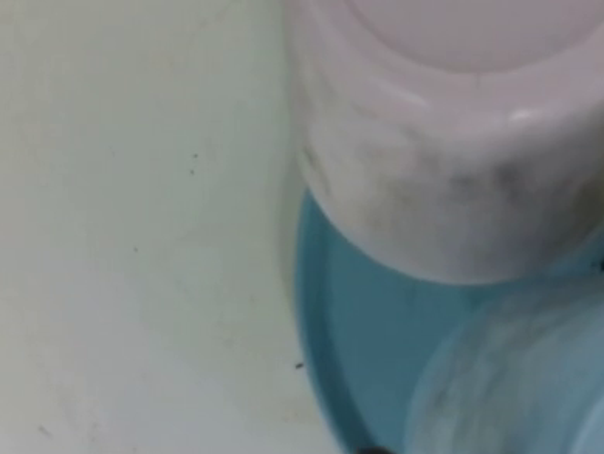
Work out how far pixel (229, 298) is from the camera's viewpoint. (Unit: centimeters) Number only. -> 28.3
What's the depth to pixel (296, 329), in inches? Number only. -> 10.9
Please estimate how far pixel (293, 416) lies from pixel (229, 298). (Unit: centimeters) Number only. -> 4.0
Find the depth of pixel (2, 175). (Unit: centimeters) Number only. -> 30.3
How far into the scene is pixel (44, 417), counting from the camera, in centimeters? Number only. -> 28.4
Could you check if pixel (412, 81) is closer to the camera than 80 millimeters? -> No.
